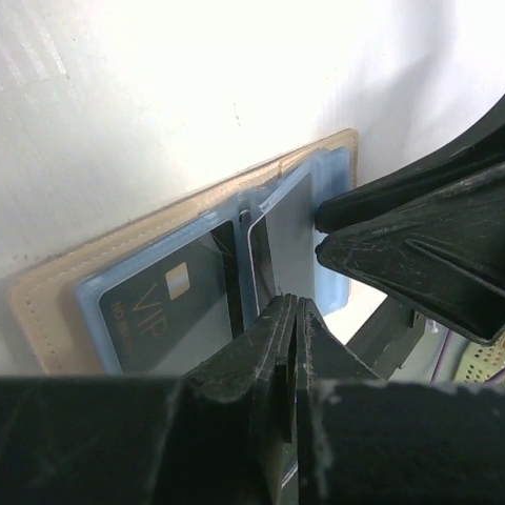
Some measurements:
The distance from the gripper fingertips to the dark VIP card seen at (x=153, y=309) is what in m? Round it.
0.05 m

